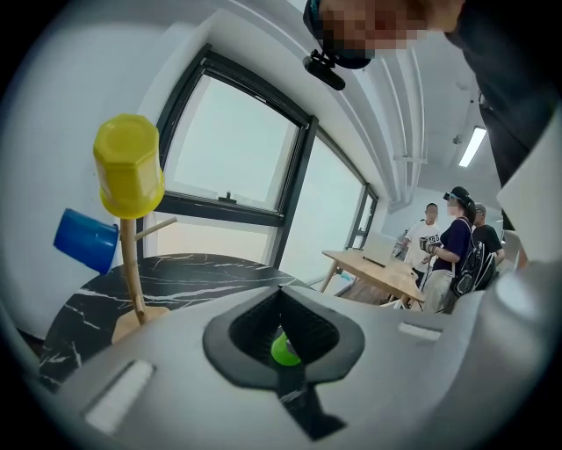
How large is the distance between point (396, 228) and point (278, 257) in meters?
3.73

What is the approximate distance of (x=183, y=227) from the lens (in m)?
0.66

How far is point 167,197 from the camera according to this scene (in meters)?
0.53

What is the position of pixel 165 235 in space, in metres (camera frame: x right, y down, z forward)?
(-0.646, 0.074, 0.604)

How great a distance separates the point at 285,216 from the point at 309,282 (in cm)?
119.4

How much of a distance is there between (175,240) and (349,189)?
206.4cm

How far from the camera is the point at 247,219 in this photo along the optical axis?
2.814 feet

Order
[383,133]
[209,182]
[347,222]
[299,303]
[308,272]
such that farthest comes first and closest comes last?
[347,222] → [308,272] → [383,133] → [209,182] → [299,303]

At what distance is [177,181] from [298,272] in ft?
4.65

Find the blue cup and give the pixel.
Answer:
(87,239)

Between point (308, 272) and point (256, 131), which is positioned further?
point (308, 272)

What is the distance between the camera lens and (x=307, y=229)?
136.3 cm

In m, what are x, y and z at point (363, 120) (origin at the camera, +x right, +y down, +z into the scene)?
(0.772, -0.949, 0.944)

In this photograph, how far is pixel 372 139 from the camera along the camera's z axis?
45.44 inches

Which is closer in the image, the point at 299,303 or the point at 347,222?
the point at 299,303

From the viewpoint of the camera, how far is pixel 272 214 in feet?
3.20

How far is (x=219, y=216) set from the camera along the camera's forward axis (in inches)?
28.94

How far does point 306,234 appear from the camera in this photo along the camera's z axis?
1.37 metres
